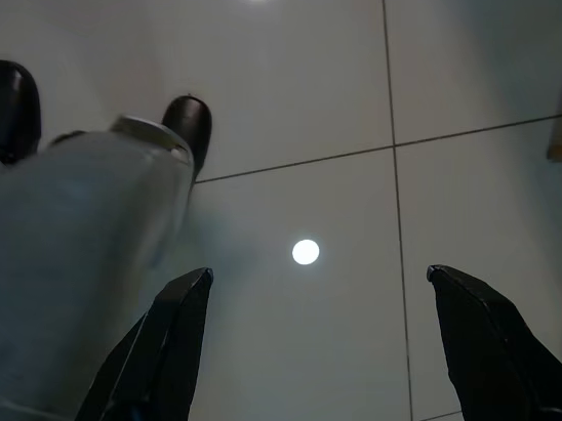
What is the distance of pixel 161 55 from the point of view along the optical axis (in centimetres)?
56.1

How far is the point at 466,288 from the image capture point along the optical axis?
9.3cm

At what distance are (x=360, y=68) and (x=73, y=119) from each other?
403mm

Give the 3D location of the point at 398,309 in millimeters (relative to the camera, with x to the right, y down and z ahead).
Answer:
(207, 175, 724)

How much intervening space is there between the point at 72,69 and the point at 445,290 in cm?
58.9

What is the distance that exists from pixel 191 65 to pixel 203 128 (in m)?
0.087

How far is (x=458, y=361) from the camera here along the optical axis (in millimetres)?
96

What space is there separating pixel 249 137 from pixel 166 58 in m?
0.152

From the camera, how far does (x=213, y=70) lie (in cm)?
57.2

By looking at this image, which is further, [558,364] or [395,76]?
[395,76]

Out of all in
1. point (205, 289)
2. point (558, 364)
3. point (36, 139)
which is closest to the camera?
point (558, 364)

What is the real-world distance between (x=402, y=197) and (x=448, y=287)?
56.7 cm

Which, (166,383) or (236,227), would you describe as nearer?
(166,383)

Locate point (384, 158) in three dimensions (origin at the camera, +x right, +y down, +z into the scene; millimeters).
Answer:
(159, -80, 638)

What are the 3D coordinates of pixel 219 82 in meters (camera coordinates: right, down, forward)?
(-0.084, -0.176, 0.576)

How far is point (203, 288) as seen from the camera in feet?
0.347

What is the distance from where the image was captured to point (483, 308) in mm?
84

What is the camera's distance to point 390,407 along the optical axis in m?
0.804

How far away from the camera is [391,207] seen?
655 mm

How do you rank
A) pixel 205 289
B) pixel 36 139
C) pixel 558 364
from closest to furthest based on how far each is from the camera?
1. pixel 558 364
2. pixel 205 289
3. pixel 36 139

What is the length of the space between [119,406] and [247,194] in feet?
1.867

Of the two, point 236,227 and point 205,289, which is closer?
point 205,289

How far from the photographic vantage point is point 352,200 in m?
0.644
